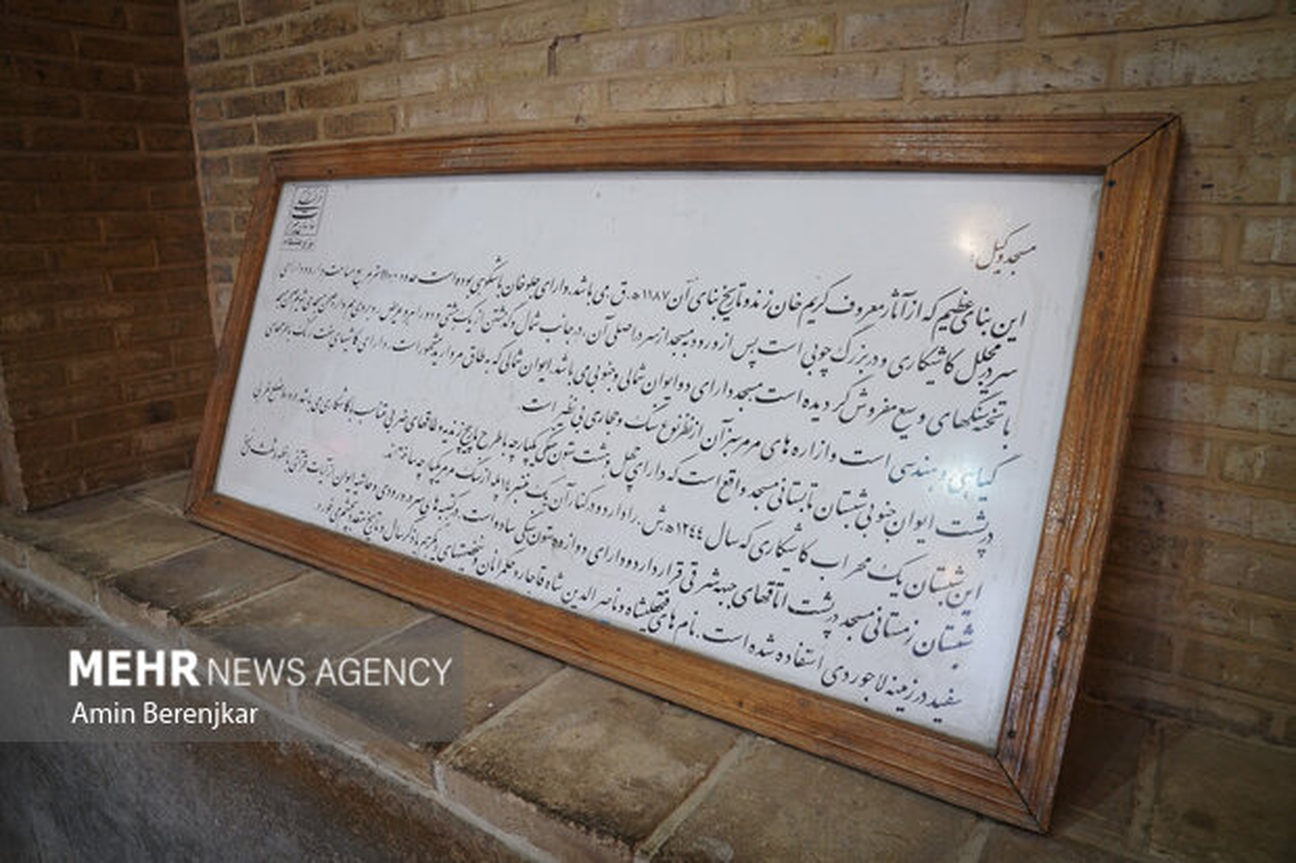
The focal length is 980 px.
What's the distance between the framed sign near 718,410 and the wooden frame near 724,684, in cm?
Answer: 30.3 cm
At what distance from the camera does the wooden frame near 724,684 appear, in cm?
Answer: 104.2 cm
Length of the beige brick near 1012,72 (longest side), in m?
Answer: 0.203 m
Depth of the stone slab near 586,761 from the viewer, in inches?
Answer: 39.1 in
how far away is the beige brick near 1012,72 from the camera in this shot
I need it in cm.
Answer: 105.2 cm
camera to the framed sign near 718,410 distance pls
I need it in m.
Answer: 1.118 m
